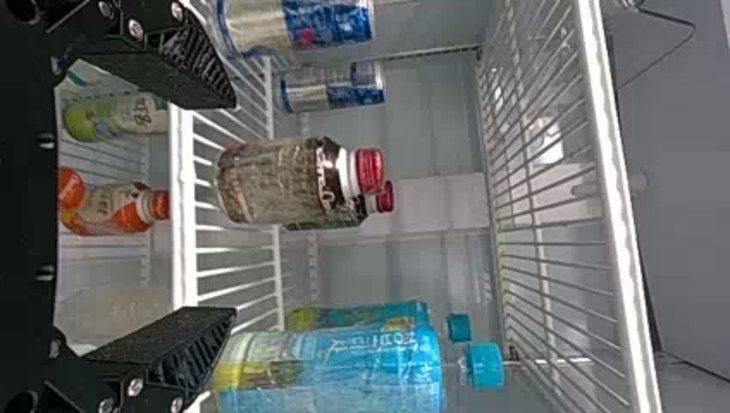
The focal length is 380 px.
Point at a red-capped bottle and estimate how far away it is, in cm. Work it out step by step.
Pixel: (105, 210)
Endpoints: (106, 235), (116, 184)
Span in pixels = sqrt((116 - 106)^2 + (235 - 184)^2) = 52 px
True span ≈ 6.4 cm
Distance from the camera = focal length * true span / span in pixels = 380 * 6.4 / 52 = 46.8 cm
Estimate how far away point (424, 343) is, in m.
0.258
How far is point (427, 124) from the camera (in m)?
0.593
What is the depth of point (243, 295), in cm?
47.4
